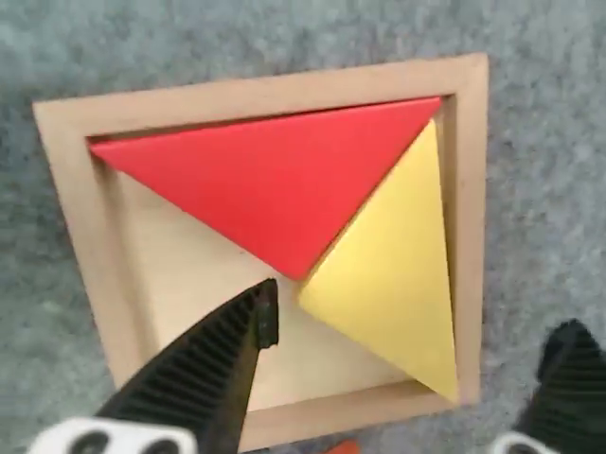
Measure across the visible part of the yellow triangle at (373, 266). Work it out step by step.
Actual size ≈ 4.3 cm
Edge pixels: (313, 271), (446, 260)
Size in pixels = √((446 − 313)² + (271 − 260)²) = 133 px
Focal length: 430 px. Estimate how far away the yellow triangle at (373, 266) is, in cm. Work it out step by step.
Distance from the camera = focal length × actual size / size in pixels = 430 × 4.3 / 133 = 13.9 cm
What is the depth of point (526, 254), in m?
0.154
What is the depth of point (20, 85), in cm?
11.2
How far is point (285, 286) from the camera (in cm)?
14.0
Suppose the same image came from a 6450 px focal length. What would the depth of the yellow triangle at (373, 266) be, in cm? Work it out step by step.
Distance from the camera = focal length × actual size / size in pixels = 6450 × 4.3 / 133 = 208.5 cm
